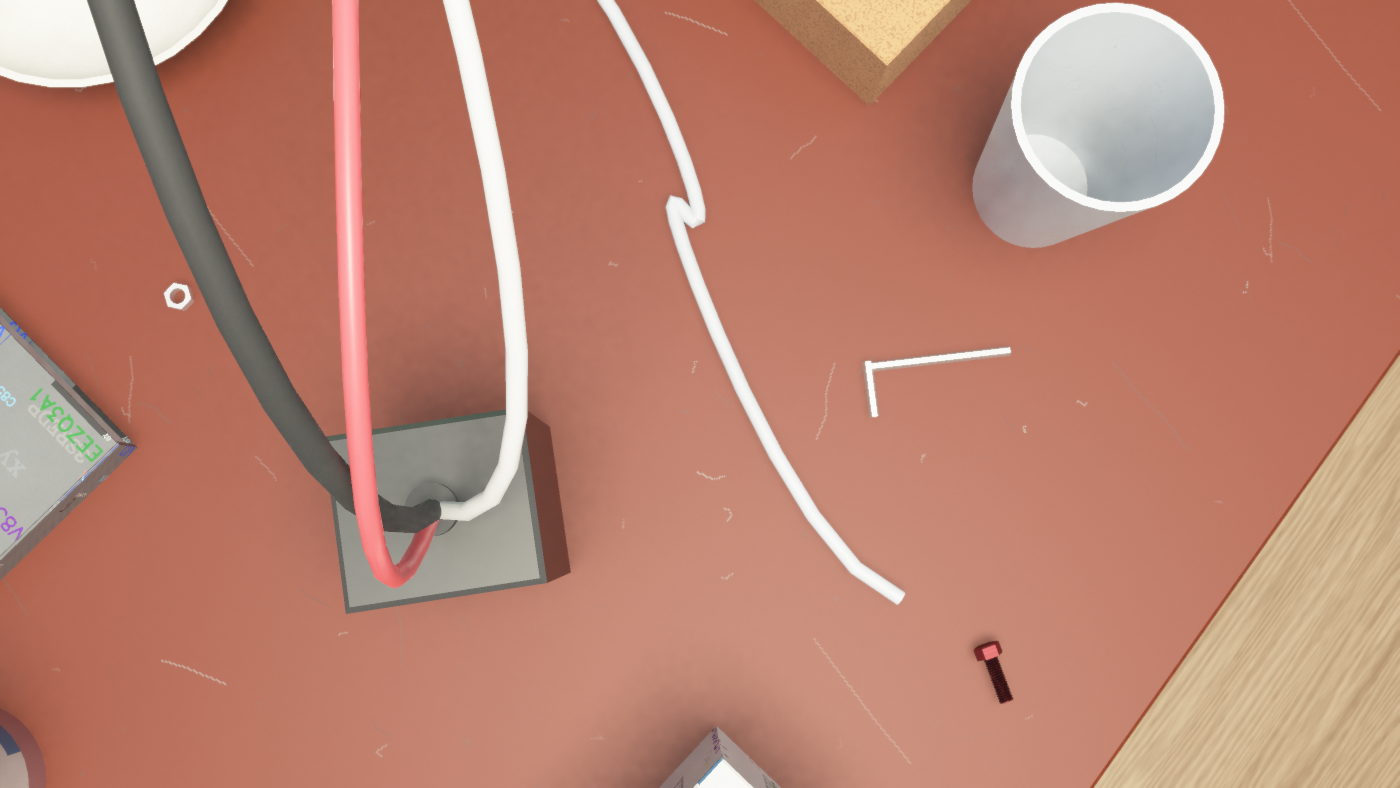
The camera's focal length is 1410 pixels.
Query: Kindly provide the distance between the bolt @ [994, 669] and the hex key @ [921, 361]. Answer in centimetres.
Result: 12.5 cm
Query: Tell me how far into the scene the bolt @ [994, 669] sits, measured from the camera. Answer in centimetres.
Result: 55.5 cm
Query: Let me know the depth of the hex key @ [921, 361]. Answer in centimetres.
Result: 56.9 cm
